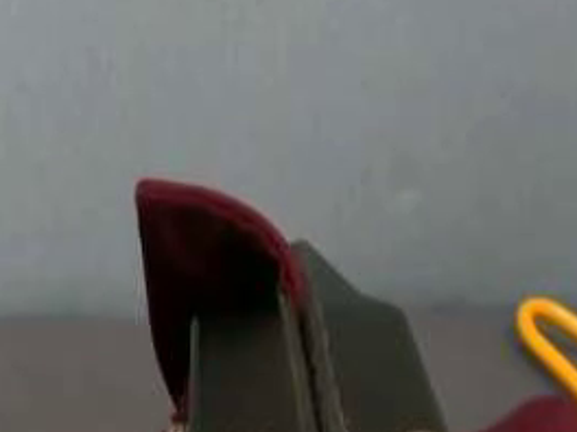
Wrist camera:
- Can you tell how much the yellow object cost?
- No, I can't tell its price
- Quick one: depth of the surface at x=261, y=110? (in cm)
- 45.3 cm.
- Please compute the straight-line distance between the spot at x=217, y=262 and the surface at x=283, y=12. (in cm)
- 30.5 cm.
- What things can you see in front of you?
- Gripper fingers, dark red material, a yellow looped object, a grey wall
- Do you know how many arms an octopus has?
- Yes, eight
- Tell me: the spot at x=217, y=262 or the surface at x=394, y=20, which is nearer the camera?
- The spot at x=217, y=262.
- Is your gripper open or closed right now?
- Closed, or nearly so
